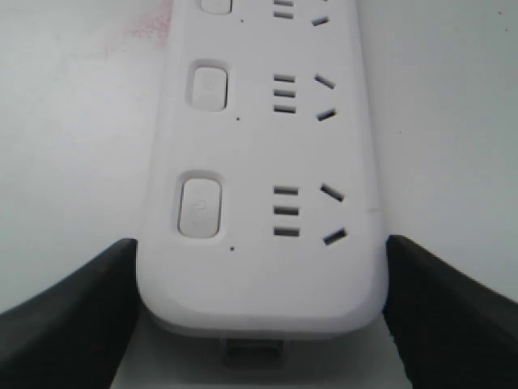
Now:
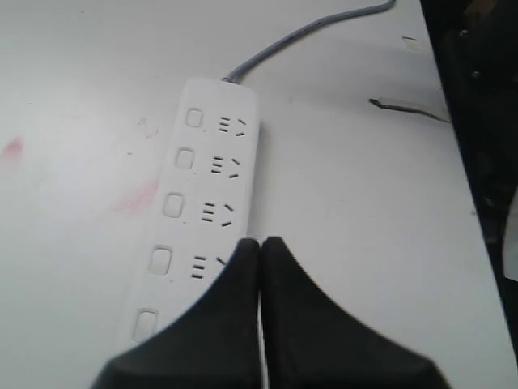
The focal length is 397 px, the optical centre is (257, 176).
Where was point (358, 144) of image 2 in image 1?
out of view
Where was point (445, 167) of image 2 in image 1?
out of view
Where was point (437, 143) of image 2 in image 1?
out of view
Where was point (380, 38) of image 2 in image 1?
out of view
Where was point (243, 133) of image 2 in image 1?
out of view
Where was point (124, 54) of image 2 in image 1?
out of view
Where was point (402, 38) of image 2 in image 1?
out of view
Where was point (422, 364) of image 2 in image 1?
on the gripper
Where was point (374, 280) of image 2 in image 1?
out of view
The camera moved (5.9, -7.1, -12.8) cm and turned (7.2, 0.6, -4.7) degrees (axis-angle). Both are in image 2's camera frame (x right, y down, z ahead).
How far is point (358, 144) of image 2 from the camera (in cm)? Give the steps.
In image 1: out of view, so can't triangulate
Depth by eye ~ 39.0 cm
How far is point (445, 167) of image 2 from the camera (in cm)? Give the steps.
In image 1: out of view, so can't triangulate
Depth by eye ~ 39.6 cm
